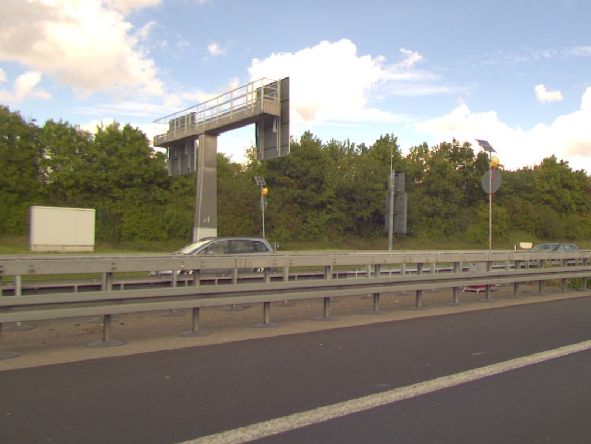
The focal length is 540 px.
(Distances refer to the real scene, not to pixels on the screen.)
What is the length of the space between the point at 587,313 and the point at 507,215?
56189mm

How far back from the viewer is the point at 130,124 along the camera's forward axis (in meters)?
50.7

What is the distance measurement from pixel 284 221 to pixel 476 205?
991 inches

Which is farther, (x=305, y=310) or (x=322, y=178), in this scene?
(x=322, y=178)

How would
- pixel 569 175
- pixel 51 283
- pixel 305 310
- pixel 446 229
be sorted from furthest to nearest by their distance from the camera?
pixel 569 175, pixel 446 229, pixel 305 310, pixel 51 283

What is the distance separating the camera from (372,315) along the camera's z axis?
10477 mm

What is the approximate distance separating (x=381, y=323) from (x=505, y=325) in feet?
7.03

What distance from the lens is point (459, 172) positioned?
61.2 m

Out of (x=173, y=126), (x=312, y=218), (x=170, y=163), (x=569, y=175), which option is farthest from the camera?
(x=569, y=175)

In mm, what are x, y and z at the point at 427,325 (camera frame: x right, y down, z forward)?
(2290, 1716, 9119)

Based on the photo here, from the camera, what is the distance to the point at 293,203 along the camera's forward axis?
53.3 meters

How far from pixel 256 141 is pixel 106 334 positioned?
65.4 ft

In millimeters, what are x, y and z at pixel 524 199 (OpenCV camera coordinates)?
(29551, -2746, 67081)

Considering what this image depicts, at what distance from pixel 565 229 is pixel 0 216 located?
60909 millimetres

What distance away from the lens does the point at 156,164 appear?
164 ft

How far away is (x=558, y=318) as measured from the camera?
991cm

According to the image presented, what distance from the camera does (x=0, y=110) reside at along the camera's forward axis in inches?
1874

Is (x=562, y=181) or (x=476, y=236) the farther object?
(x=562, y=181)

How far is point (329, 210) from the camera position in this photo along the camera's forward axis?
176ft

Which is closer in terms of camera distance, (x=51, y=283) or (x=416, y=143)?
(x=51, y=283)

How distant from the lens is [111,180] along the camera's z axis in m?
48.4

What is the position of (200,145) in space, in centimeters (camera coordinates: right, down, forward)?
(-507, -397, 3016)

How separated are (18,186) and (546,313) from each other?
45010 mm
